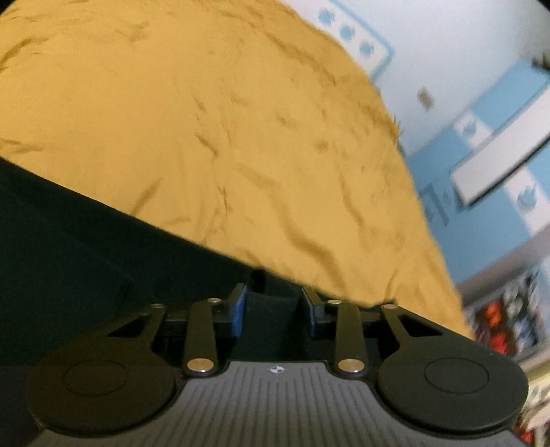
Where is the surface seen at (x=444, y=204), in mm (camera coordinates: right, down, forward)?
(1174, -167, 1508)

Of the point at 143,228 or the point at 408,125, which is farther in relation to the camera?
the point at 408,125

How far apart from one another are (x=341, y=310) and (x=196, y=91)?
1.122 ft

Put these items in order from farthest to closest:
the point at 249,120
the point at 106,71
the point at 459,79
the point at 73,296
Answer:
the point at 459,79
the point at 249,120
the point at 106,71
the point at 73,296

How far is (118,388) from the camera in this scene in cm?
4.6

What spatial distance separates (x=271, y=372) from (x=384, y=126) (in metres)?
1.270

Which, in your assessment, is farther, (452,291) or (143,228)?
(452,291)

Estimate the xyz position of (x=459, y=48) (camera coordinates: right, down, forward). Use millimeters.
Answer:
(1339, -1316, 1154)

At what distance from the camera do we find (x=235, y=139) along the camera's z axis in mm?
300

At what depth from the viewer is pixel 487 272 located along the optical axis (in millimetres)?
1121

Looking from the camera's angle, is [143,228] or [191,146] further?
[191,146]

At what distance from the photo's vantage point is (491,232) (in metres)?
1.115

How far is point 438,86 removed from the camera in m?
1.437

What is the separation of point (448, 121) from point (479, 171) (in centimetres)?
60.7

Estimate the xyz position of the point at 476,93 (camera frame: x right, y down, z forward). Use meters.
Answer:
(1.618, -1.089, 1.379)

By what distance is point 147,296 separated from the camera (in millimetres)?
126

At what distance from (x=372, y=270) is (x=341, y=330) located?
9.98 inches

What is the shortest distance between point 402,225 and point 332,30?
4.762ft

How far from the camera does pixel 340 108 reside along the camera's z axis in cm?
74.5

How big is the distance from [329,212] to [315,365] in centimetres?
27.5

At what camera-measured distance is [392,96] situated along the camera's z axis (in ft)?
5.180

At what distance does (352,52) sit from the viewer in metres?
1.338

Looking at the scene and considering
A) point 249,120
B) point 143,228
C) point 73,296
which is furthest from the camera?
point 249,120
